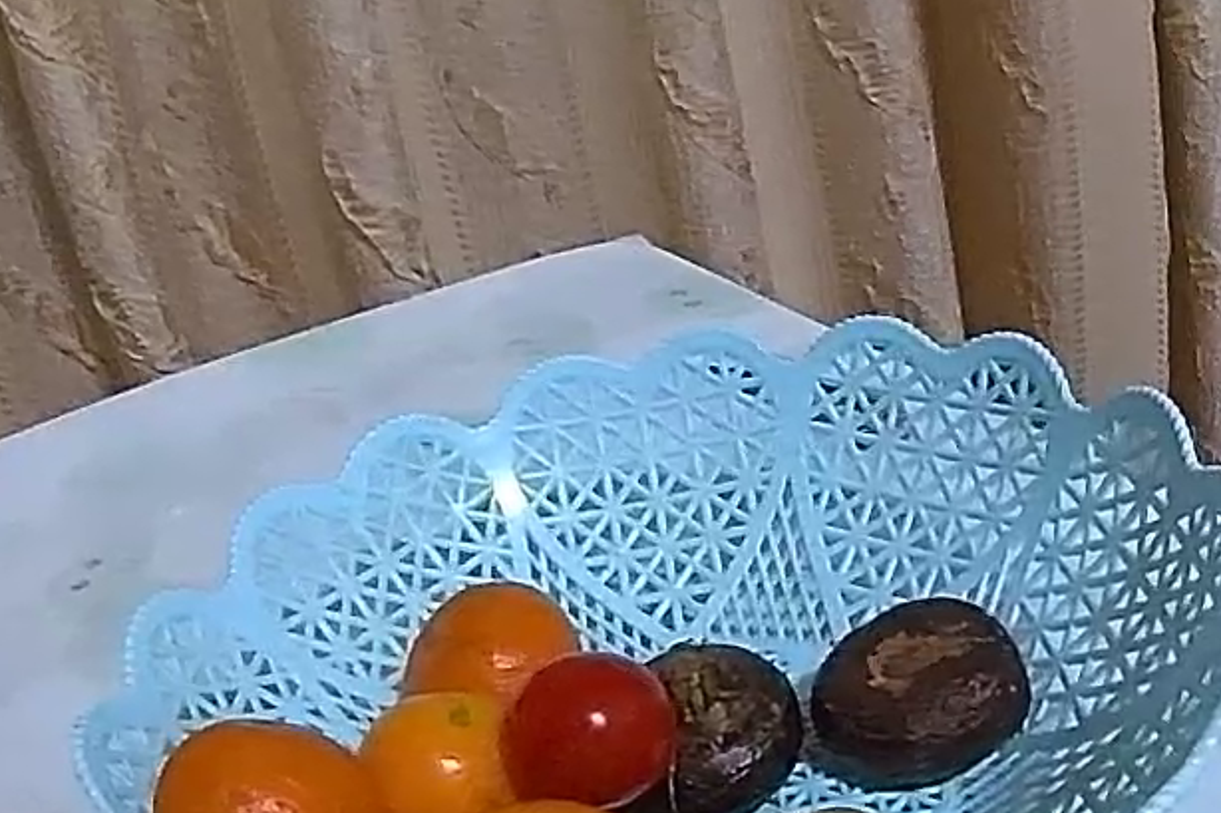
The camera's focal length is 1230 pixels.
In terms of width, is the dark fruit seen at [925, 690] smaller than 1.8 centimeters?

nope

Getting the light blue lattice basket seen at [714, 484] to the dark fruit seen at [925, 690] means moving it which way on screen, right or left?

right

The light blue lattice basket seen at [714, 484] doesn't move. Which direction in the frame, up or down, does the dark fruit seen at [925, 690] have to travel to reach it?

up

